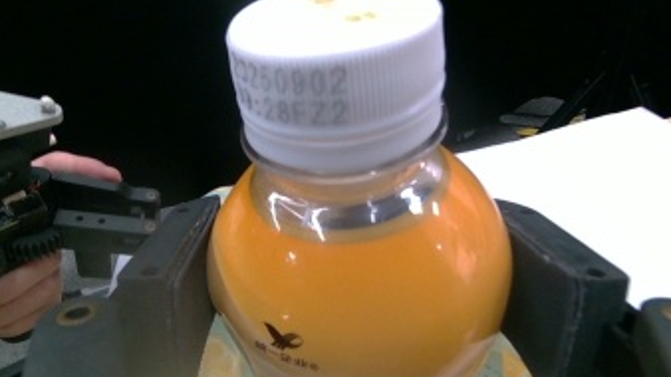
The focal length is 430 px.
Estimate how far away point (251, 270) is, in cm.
7.2
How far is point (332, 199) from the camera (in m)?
0.066
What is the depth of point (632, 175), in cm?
34.1
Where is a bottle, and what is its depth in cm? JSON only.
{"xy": [360, 260], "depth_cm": 6.7}
